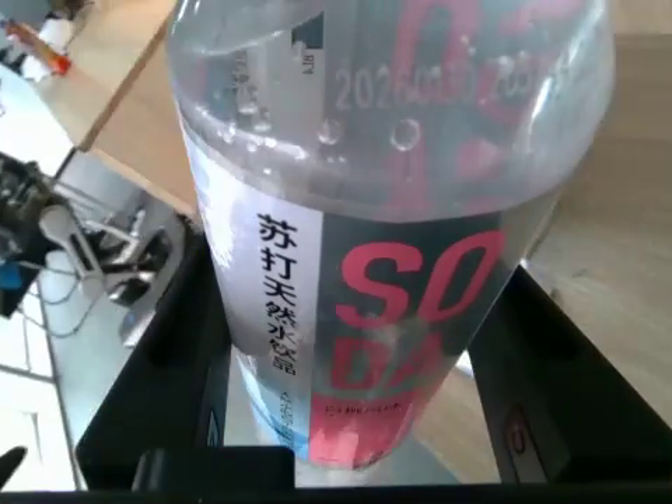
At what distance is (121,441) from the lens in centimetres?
6.7

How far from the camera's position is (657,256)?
402 millimetres

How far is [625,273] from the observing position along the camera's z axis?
41.1 cm

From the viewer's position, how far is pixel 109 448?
66 millimetres

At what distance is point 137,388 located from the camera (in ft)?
0.247

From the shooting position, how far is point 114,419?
2.76 inches

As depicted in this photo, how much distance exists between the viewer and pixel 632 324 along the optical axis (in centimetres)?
39.1
